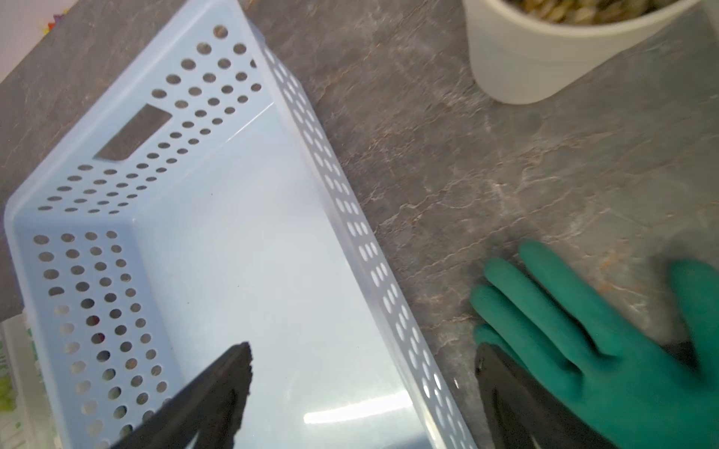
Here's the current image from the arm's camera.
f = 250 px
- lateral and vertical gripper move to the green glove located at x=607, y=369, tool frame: 13.1 centimetres right, 3.9 centimetres down.
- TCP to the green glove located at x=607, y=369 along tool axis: 2.5 centimetres.
